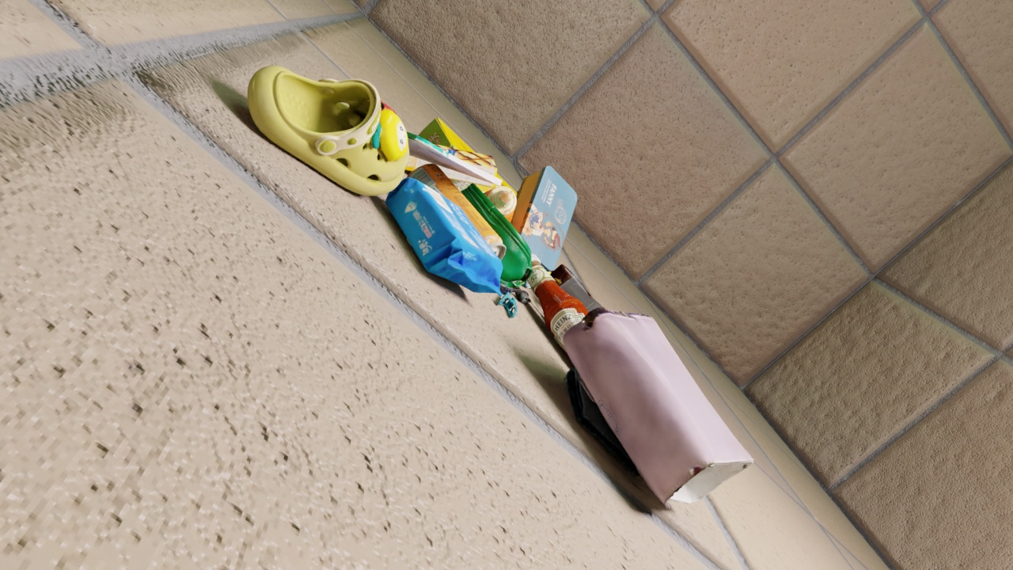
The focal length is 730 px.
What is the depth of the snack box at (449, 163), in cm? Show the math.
Edge pixels: (409, 150), (500, 180)
True size ≈ 14.0 cm
Size in pixels = √((500 − 409)² + (180 − 150)²) = 96 px
Depth = focal length × true size / size in pixels = 730 × 14.0 / 96 = 106.5 cm
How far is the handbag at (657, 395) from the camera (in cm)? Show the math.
Edge pixels: (593, 318), (714, 489)
True size ≈ 21.7 cm
Size in pixels = √((714 − 593)² + (489 − 318)²) = 209 px
Depth = focal length × true size / size in pixels = 730 × 21.7 / 209 = 75.8 cm
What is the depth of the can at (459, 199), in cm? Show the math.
Edge pixels: (416, 169), (506, 250)
True size ≈ 14.6 cm
Size in pixels = √((506 − 416)² + (250 − 169)²) = 121 px
Depth = focal length × true size / size in pixels = 730 × 14.6 / 121 = 88.1 cm
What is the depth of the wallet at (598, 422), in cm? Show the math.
Edge pixels: (569, 369), (635, 474)
True size ≈ 13.7 cm
Size in pixels = √((635 − 569)² + (474 − 369)²) = 124 px
Depth = focal length × true size / size in pixels = 730 × 13.7 / 124 = 80.7 cm
